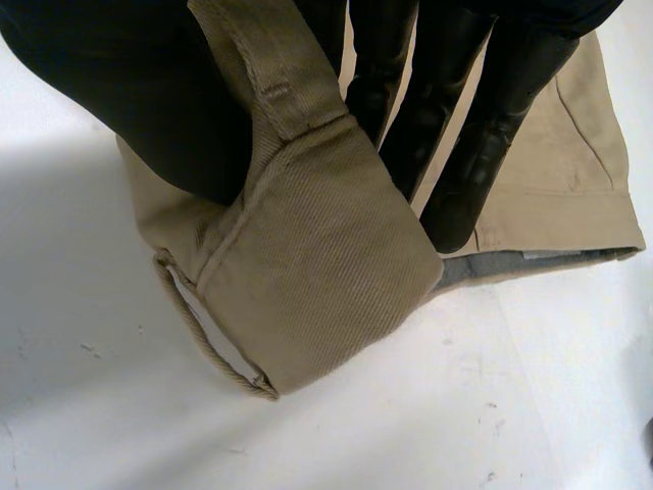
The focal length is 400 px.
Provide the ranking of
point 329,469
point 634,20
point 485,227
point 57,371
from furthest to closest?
1. point 634,20
2. point 485,227
3. point 329,469
4. point 57,371

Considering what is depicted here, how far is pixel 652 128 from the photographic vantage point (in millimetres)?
417

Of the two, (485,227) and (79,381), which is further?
(485,227)

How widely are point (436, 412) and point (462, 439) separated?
0.071 ft

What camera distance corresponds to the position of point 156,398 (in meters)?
0.137

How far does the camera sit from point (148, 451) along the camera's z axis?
0.132 metres

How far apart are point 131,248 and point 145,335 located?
1.23 inches

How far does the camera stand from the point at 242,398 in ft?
0.496

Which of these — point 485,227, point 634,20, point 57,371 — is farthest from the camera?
point 634,20

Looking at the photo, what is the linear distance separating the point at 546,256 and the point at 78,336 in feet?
0.869

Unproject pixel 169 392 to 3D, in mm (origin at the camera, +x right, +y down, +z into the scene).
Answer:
(-53, 53, 140)

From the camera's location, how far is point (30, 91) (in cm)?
13.8

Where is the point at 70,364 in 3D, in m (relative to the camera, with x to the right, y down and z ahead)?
(-0.081, 0.039, 0.127)

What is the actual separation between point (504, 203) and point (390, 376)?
0.131 m

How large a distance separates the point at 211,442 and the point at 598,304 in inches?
11.04

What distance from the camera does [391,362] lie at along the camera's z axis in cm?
18.8

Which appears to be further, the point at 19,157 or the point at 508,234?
the point at 508,234

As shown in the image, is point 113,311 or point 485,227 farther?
point 485,227

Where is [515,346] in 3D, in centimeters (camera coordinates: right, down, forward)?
(11.3, 6.2, 23.5)

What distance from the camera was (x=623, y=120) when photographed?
15.08 inches

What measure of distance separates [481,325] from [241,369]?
140 millimetres

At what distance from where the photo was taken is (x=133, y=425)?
0.433ft

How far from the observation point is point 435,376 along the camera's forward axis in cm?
20.0
